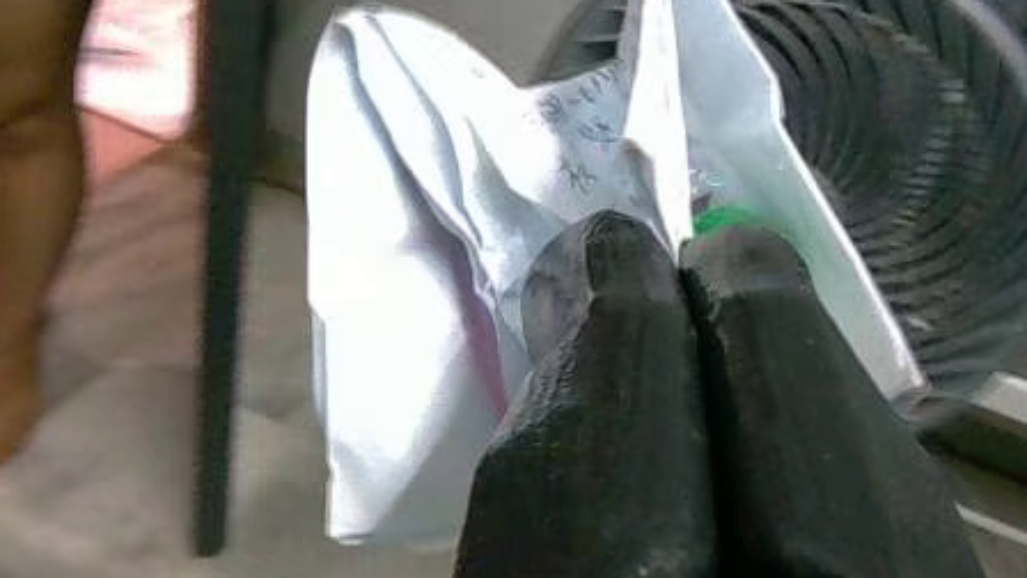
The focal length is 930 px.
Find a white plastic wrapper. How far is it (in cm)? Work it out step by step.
Pixel: (445, 168)
Edge pixels: (309, 285), (795, 148)
Span in the image = √((795 - 309)² + (285 - 148)²) = 505 px
Physical span ≈ 6.6 cm
Distance from the camera = focal length × physical span / span in the image = 930 × 6.6 / 505 = 12.2 cm
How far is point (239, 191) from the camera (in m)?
0.771
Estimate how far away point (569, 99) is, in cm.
13.2
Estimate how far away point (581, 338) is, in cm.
7.0
